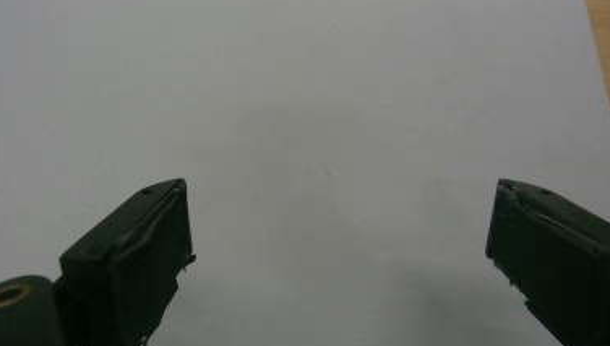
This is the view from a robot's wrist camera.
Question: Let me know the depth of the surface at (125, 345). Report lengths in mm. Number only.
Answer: 65

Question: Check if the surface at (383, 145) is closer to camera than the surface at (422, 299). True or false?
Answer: False.

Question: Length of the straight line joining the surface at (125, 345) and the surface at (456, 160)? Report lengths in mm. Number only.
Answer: 141

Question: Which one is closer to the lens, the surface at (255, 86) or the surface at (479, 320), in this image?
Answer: surface at (479, 320)

